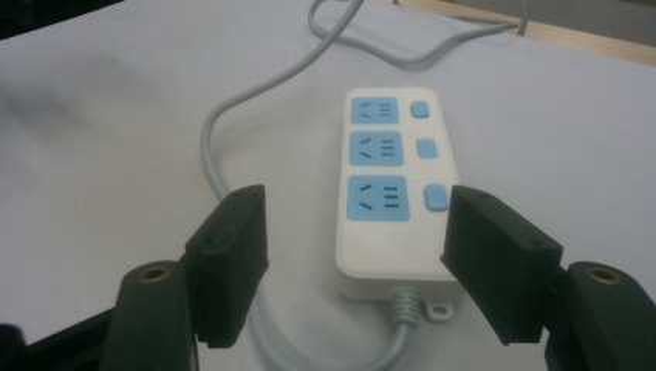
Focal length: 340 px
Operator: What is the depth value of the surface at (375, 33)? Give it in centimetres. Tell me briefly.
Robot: It's 39.4cm away.
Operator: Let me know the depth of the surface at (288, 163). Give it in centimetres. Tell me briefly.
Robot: It's roughly 25.6cm from the lens.
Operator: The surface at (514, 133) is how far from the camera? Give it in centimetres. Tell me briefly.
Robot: Around 26.4cm.
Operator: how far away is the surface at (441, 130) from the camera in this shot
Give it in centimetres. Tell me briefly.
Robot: Estimated at 22.9cm.
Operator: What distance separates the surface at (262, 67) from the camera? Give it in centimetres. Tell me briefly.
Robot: 35.8cm or so.
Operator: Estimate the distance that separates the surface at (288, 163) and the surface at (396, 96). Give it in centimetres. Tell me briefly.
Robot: That's roughly 9.8cm.
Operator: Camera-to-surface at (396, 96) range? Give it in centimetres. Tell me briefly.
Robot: That's 25.9cm.
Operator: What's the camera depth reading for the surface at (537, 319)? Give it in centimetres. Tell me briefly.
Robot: It's roughly 7.1cm from the lens.
